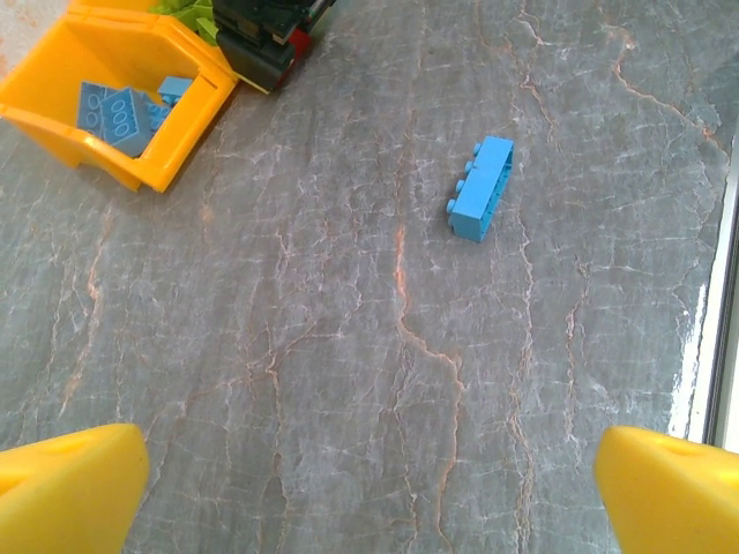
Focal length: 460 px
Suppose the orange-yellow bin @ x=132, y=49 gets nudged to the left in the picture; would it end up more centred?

No.

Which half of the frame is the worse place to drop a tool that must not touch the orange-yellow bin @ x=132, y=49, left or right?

Left.

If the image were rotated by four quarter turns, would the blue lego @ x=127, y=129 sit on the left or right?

Left.

